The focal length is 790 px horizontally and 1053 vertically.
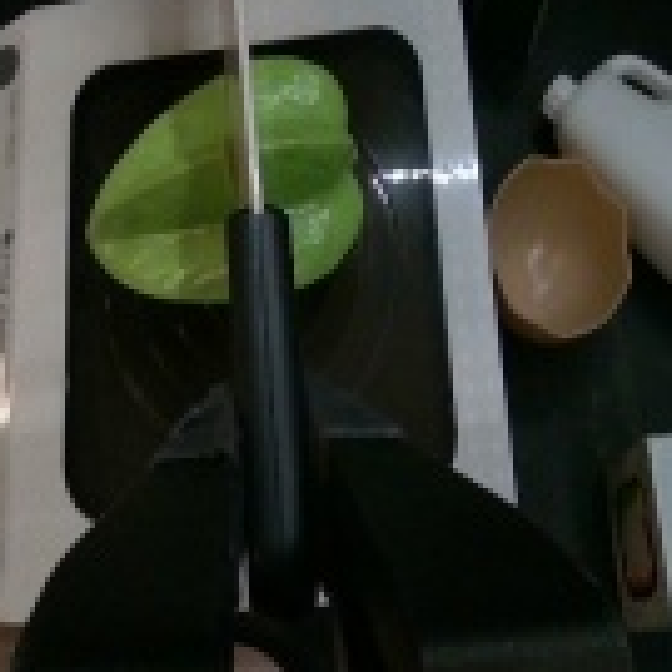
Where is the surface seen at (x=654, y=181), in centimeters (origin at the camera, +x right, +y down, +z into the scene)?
(9.1, -3.3, 23.7)

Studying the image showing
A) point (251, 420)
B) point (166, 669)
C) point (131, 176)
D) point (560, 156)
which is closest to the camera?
point (166, 669)

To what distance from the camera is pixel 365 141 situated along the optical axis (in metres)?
0.231

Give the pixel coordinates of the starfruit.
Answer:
(236, 176)

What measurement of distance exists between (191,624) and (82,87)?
0.642 ft

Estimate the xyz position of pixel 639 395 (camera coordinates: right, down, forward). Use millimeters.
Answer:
(90, 13, 247)

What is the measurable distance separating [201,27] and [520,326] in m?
0.119

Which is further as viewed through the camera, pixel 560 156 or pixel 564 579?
pixel 560 156

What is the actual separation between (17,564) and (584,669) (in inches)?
6.80

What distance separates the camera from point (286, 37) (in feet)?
0.784

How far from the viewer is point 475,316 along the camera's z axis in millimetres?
217

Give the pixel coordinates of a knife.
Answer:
(236, 97)

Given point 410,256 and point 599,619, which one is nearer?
point 599,619

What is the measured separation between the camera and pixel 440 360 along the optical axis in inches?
8.47

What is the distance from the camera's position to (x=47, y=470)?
8.32 inches

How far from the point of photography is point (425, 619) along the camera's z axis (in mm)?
77

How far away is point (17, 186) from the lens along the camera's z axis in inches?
9.21

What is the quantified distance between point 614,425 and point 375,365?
7.9cm

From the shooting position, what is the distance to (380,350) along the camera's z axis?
21.7cm
